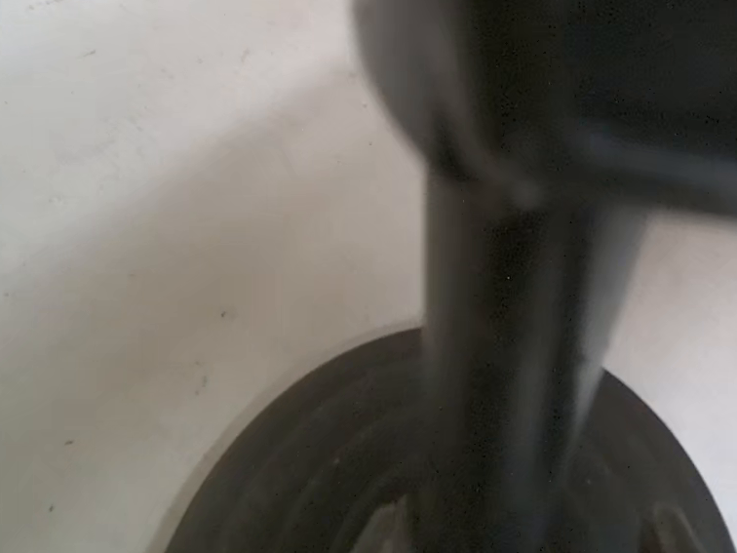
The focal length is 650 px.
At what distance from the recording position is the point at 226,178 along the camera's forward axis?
0.20m

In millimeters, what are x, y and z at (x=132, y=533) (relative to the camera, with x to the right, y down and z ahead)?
(-43, 46, 152)

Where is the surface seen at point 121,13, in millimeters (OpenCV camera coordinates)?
(-80, -85, 237)

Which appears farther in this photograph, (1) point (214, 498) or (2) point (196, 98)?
(2) point (196, 98)

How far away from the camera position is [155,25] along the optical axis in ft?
0.77

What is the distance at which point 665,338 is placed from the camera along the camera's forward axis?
0.539 ft

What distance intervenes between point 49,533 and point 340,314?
68mm

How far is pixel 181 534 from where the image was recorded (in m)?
0.15

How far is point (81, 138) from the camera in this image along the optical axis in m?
0.21

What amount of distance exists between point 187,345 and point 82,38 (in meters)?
0.12

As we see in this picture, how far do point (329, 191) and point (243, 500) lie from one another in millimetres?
81

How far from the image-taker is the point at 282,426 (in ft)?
0.50

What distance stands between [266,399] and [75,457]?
1.48 inches

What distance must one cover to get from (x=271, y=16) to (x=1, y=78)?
8.0cm

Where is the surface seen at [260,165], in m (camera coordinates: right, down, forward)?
(-0.029, -0.031, 0.200)

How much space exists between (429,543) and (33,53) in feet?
0.64

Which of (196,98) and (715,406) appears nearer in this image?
(715,406)

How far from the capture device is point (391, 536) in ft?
0.30

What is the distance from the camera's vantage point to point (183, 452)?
16.0cm

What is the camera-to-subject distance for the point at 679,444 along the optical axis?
0.487 ft
